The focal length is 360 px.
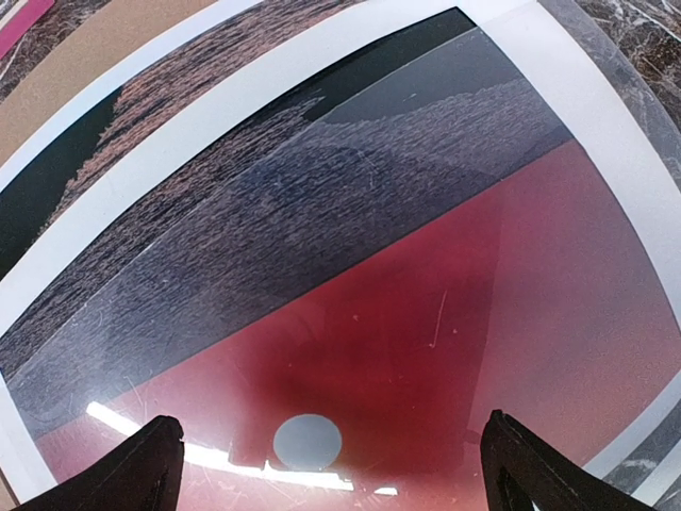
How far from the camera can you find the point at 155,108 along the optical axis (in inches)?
5.72

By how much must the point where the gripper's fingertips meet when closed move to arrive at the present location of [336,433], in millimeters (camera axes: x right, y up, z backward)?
(2, -14, -31)

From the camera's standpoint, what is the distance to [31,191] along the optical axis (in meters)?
0.15

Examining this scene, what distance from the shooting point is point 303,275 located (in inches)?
5.18

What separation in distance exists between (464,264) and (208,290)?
0.317ft

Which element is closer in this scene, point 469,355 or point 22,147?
point 469,355

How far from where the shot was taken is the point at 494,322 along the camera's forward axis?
0.13m

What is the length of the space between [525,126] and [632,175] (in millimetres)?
64

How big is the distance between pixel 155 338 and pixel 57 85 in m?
0.16

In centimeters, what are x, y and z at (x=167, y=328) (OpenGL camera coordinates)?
(-6.4, -2.8, -13.2)

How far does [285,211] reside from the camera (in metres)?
0.14

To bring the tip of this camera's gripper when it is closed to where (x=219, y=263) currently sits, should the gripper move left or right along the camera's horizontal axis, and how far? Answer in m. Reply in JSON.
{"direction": "left", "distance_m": 0.042}

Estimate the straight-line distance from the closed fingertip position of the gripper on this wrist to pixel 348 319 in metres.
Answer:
0.05

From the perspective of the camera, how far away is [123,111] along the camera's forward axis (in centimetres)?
14.7

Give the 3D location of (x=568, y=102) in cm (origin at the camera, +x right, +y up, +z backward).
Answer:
(11.1, 7.2, -13.5)

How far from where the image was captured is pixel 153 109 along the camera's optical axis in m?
0.14

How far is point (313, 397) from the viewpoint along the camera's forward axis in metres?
0.13

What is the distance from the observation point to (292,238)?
0.438 ft

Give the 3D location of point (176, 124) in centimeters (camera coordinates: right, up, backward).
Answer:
(-6.8, 5.8, -14.3)

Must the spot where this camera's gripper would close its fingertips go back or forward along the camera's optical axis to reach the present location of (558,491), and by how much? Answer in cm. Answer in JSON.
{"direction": "back", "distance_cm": 3.9}

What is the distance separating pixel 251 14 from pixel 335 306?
5.60 inches

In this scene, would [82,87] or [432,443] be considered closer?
[432,443]

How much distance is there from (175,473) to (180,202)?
0.10 m

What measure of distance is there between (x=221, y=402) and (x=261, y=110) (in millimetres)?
117
